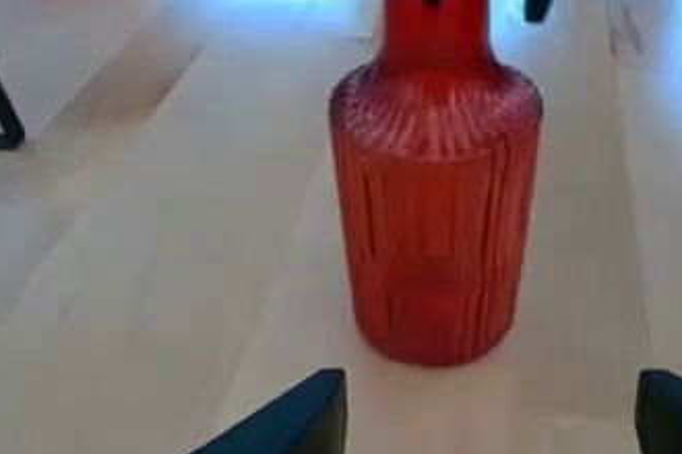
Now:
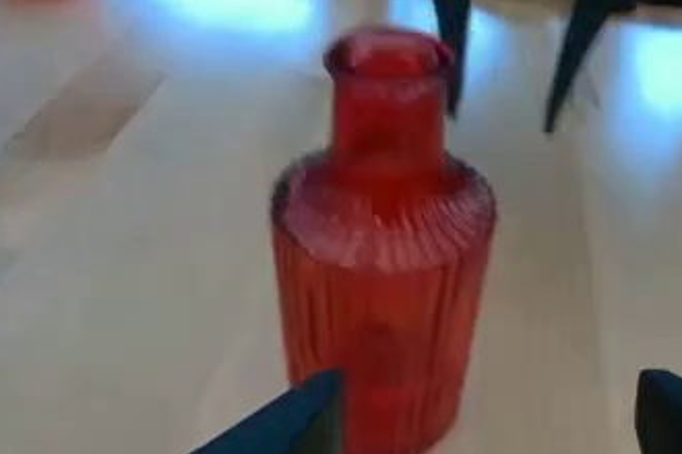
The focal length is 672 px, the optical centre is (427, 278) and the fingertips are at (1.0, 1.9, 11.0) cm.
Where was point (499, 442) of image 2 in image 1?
[542, 371]
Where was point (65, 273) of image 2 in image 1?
[117, 232]
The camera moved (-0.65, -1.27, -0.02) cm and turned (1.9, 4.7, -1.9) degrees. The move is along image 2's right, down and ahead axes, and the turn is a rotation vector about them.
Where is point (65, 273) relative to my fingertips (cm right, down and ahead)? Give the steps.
Same point in image 1: (117, 232)
Lens distortion: small
Without the rotation = (117, 232) rotated by (-1.9, -4.7, 1.9) degrees = (50, 241)
Parallax in y = 241 - 273 = -32 px
Pixels from centre = 241 - 278 = -37 px
Depth = (focal length × move down - pixels from centre × move ahead) / parallax = (672 × (-1.27) - (-37) × (-0.02)) / (-32) = (-853.44 - 0.74) / (-32) = -854.18 / (-32) = 26.7 cm
Right of the camera ≈ -14.6 cm
Down from the camera ≈ -0.2 cm
Offset = (right, down, depth) - fingertips = (-14.6, -0.2, 26.7) - (1.0, 1.9, 11.0) = (-15.6, -2.1, 15.7) cm
Would closing now pinch that exact spot? no
